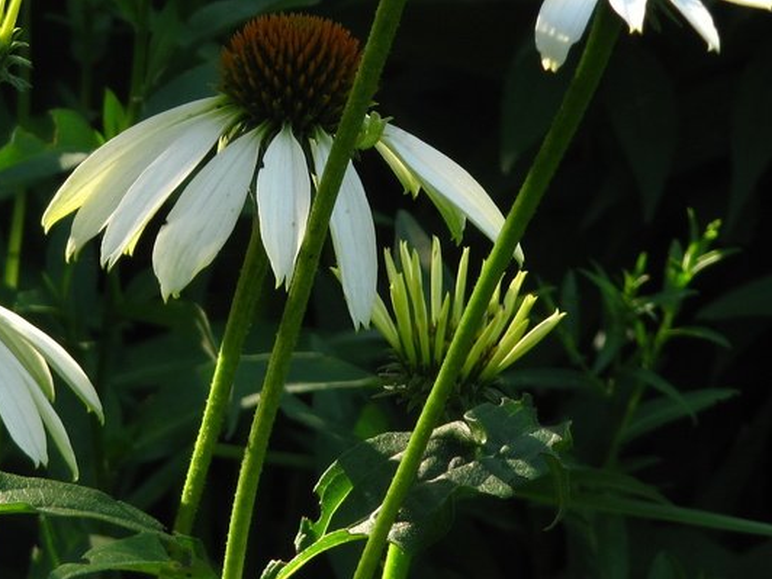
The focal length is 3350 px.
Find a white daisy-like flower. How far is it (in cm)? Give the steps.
Position in the image: (257, 155)
Endpoints: (57, 193), (462, 167)
Span in the image = √((462 − 57)² + (193 − 167)²) = 406 px
Real span ≈ 7.9 cm
Distance = focal length × real span / span in the image = 3350 × 7.9 / 406 = 65.2 cm
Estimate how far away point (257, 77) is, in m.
0.66
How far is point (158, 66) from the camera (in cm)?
80.5
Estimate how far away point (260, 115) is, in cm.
66.1
